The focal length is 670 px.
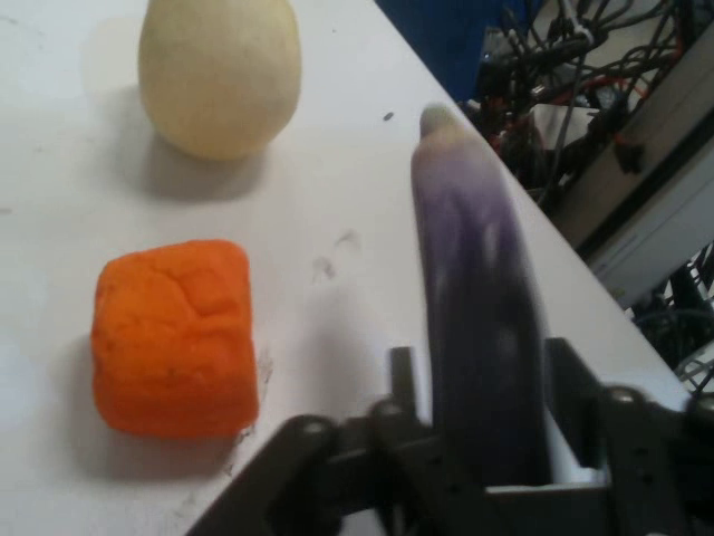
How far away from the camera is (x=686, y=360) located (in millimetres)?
739

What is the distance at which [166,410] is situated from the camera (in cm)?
20.0

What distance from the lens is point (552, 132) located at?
681 millimetres

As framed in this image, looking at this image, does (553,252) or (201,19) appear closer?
(201,19)

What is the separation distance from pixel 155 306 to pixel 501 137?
0.561 m

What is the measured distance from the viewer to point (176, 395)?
0.197 meters

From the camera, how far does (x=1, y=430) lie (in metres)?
0.216

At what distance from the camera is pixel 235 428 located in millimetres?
213

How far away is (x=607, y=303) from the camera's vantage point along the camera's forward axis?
328 mm

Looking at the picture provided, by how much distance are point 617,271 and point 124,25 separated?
47.3cm

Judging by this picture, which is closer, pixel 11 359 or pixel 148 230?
pixel 11 359

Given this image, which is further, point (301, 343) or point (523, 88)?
point (523, 88)

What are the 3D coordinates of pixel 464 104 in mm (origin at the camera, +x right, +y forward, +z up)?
(115, 731, 176)

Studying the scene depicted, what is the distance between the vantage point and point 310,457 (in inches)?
4.91

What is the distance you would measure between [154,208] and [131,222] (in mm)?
12

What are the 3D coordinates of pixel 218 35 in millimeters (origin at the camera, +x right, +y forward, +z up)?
(-50, 243, 83)

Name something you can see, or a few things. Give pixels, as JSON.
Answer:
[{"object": "eggplant", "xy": [479, 336]}]

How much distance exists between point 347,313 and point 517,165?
44.8 cm
